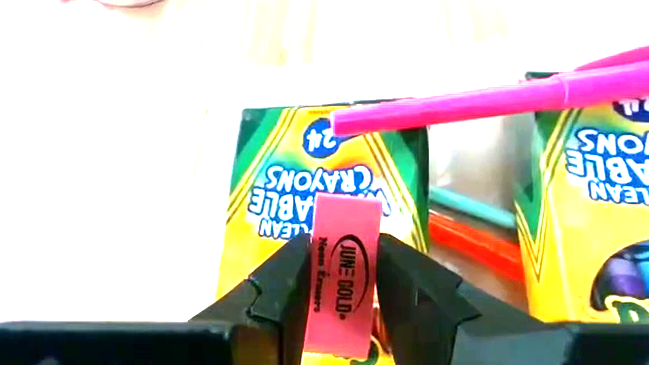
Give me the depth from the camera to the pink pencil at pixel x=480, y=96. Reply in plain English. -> The pink pencil at pixel x=480, y=96 has a depth from the camera of 0.114 m.
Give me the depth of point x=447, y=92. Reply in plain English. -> The image puts point x=447, y=92 at a depth of 0.175 m.
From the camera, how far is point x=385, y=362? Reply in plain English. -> Point x=385, y=362 has a depth from the camera of 0.109 m.
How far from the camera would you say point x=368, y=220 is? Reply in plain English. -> The scene depth at point x=368, y=220 is 0.097 m.
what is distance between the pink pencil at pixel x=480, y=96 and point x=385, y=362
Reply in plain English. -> In the real scene, the pink pencil at pixel x=480, y=96 and point x=385, y=362 are separated by 0.087 m, point to point.
